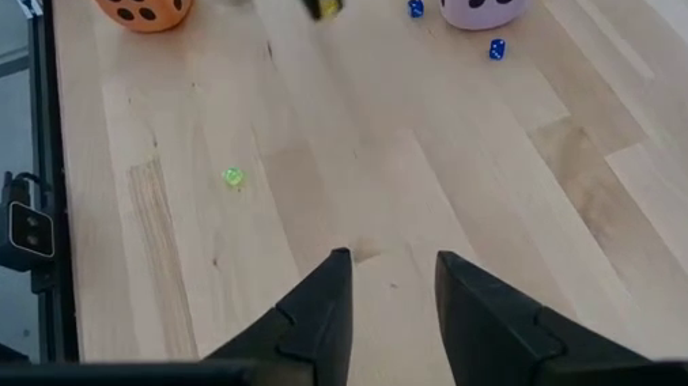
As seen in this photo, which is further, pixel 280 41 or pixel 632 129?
pixel 280 41

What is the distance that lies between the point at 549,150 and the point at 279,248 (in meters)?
0.253

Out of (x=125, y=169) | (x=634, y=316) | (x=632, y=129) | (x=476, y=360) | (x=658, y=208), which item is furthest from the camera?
(x=125, y=169)

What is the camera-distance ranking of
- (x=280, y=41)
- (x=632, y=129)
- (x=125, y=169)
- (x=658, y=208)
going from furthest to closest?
1. (x=280, y=41)
2. (x=125, y=169)
3. (x=632, y=129)
4. (x=658, y=208)

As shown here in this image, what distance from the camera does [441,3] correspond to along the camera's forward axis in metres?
0.449

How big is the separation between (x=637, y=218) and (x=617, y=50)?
17.6 centimetres

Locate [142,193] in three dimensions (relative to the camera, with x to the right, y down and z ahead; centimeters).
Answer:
(-19.0, 0.1, 42.0)

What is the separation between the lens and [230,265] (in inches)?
14.87

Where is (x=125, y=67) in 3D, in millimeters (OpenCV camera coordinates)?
(-241, -139, 491)

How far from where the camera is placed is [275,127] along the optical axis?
43.1 centimetres

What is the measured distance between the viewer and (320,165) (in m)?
0.407

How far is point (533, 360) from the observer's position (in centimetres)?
5.9

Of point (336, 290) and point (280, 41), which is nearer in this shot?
point (336, 290)

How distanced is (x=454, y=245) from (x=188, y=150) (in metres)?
0.267

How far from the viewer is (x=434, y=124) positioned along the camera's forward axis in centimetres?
41.0

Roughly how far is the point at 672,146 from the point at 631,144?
3.3 cm

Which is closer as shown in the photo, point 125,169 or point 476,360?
point 476,360

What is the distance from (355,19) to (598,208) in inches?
12.10

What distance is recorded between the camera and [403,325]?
33.9cm

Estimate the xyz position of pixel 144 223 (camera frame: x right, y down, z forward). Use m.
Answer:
(-0.181, 0.028, 0.406)

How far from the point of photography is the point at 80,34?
523 millimetres

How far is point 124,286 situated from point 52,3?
1.313 feet

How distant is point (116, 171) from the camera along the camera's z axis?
1.424ft
